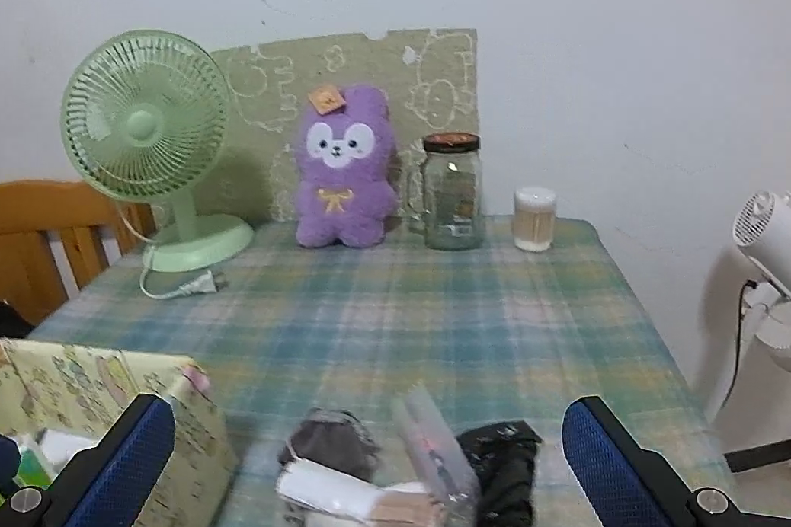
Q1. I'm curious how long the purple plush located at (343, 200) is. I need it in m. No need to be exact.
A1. around 0.22 m

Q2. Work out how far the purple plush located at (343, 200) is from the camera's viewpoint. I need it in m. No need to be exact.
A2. It's 0.60 m away.

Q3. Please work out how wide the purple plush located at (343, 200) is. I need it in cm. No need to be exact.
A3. Best guess: 12 cm.

